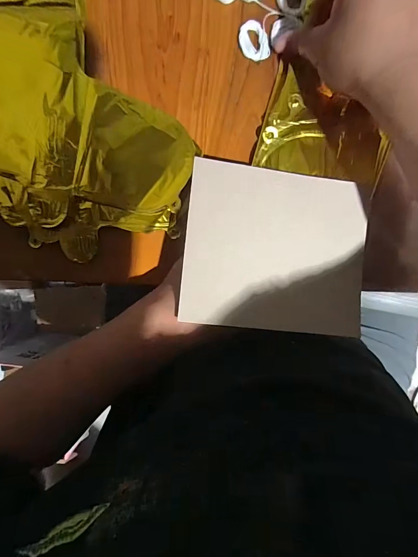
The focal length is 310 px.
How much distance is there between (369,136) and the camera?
329 mm

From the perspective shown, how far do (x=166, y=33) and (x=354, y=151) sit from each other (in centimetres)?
24.0

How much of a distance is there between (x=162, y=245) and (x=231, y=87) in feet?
0.62

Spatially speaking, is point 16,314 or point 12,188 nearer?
point 12,188

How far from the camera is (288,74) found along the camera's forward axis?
1.091 ft

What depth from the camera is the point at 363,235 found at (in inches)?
13.08

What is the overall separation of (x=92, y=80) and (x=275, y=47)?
0.652 ft

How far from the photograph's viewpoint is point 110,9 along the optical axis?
0.33 meters

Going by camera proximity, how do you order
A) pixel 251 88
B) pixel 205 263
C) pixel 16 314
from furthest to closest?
pixel 16 314 → pixel 251 88 → pixel 205 263

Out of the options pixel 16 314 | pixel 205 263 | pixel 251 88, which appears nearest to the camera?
pixel 205 263

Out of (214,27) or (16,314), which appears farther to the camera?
(16,314)

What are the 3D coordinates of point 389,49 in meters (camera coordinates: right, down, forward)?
(0.142, -0.180, 0.242)

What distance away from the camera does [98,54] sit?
12.95 inches

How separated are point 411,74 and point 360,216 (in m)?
0.13

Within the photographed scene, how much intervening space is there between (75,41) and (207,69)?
0.458 feet

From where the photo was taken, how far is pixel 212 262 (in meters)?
0.31

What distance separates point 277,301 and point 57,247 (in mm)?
247

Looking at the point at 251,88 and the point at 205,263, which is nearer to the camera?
the point at 205,263

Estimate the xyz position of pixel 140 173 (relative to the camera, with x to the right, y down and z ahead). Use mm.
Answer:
(-74, -113, 332)

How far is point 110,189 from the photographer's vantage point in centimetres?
33.1

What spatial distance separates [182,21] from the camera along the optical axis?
332mm

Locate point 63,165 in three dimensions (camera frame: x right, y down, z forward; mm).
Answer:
(-152, -118, 322)

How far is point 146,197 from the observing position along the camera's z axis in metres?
0.34
